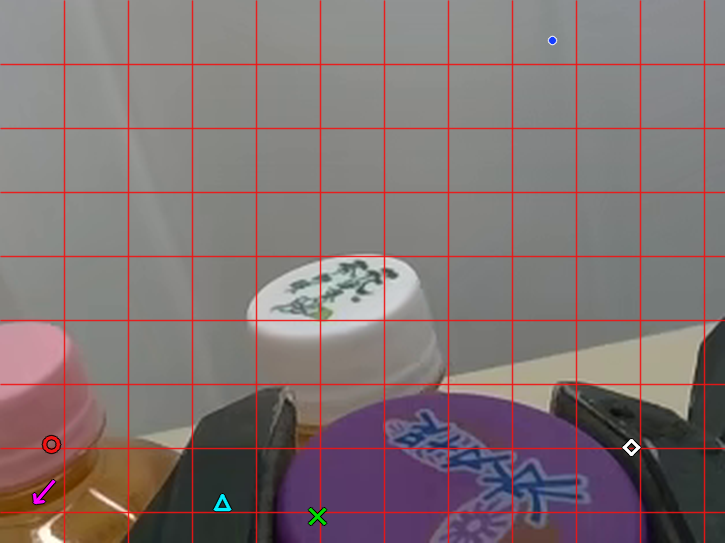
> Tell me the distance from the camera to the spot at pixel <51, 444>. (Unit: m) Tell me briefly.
0.142 m, roughly.
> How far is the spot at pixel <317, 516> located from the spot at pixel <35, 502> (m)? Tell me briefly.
0.088 m
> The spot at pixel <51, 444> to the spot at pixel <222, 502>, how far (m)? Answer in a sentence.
My estimate is 0.082 m.
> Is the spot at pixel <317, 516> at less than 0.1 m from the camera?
yes
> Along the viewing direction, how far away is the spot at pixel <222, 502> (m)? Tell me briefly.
0.070 m or so.
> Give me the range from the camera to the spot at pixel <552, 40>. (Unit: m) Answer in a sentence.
It's about 0.919 m away.
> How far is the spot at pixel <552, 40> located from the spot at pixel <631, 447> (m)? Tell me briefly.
About 0.889 m.
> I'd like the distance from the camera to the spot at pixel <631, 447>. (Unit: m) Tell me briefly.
Somewhere near 0.080 m.
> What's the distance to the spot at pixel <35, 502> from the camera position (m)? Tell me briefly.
0.144 m, roughly.
